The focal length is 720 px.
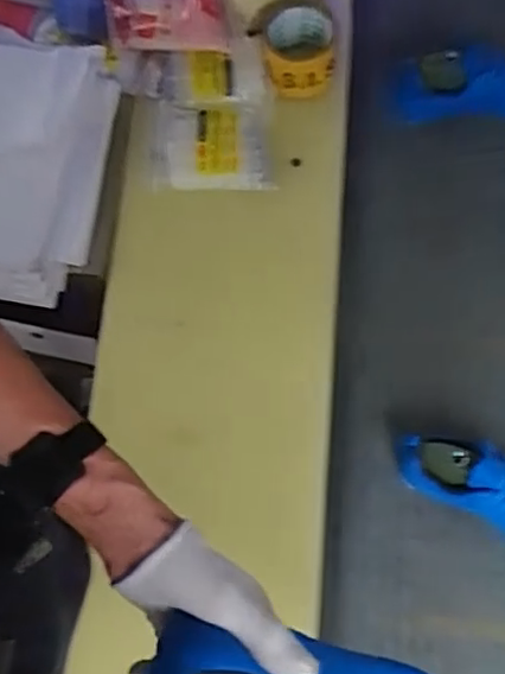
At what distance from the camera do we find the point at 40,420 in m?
0.444

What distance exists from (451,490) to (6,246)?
1.904 ft

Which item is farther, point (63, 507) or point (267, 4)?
point (267, 4)

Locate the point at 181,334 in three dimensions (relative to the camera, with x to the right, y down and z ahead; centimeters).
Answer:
(-9.1, 0.0, 93.9)

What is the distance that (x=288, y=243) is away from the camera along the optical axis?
930 mm

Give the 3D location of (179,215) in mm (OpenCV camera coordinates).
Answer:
(-91, -146, 938)

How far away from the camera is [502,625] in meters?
0.746

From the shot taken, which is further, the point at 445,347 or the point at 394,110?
the point at 394,110

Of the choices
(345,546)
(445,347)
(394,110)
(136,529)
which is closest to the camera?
(136,529)

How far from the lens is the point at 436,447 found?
76.0 centimetres

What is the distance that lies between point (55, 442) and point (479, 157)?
75.7 cm

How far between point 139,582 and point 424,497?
1.552 ft

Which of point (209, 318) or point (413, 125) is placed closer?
point (209, 318)

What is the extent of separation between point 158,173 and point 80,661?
1.936 feet

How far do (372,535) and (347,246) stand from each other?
0.369 meters

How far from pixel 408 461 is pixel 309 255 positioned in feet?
0.981

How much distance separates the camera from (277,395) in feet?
3.075

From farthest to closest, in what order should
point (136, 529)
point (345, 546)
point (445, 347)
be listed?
1. point (445, 347)
2. point (345, 546)
3. point (136, 529)

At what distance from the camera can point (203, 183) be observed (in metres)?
0.928

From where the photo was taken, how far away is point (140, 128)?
37.75 inches

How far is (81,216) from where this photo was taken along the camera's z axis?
2.937 feet

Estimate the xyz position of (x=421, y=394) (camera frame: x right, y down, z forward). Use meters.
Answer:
(0.211, 0.074, 0.895)

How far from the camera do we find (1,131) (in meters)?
0.892
